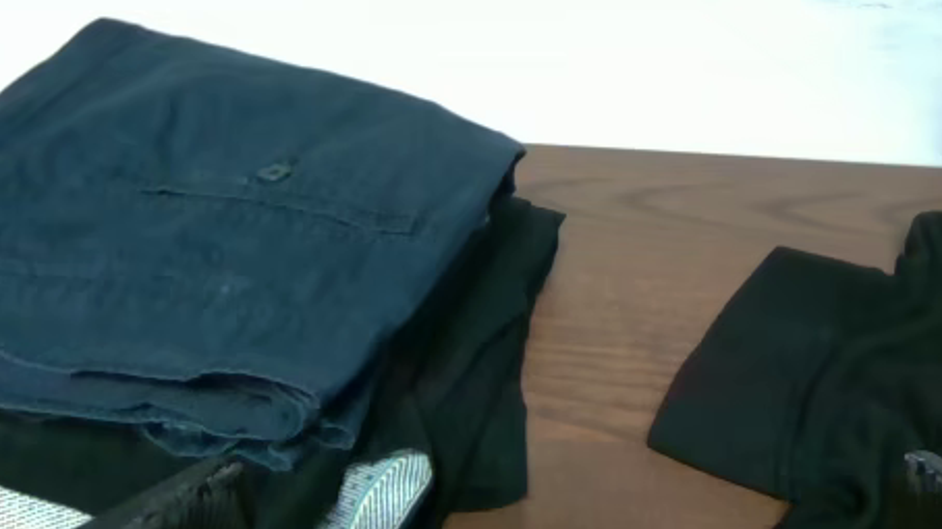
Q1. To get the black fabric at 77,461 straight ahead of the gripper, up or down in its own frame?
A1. Move the gripper down.

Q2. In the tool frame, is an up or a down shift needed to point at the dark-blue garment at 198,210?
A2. Move the gripper down.

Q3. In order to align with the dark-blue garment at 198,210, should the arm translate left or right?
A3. I'm going with left.

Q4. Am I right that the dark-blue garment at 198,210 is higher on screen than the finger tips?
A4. Yes.

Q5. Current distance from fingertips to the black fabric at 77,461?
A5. 0.213 metres from the fingertips.

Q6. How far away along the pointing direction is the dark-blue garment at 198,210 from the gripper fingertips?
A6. Estimated 0.181 metres.

